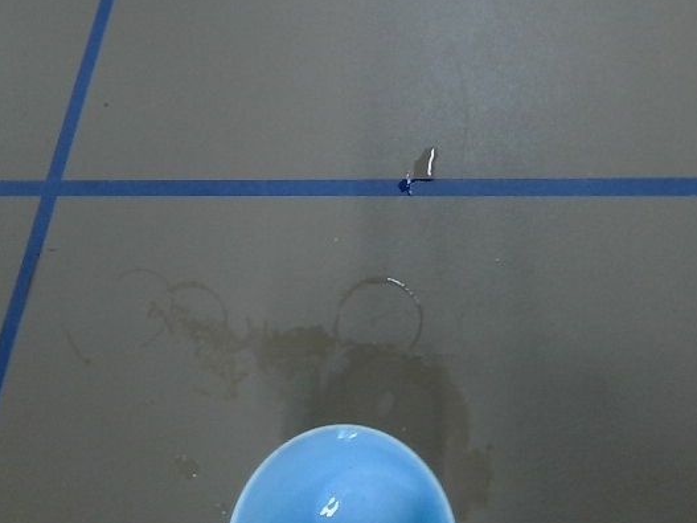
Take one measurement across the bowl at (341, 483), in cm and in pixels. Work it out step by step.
True span ≈ 7.7 cm
Edges: (247, 483), (439, 483)
Span in pixels = 439 - 247 = 192 px
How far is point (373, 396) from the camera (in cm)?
30.4
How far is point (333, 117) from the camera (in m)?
0.361
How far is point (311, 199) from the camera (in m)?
0.344
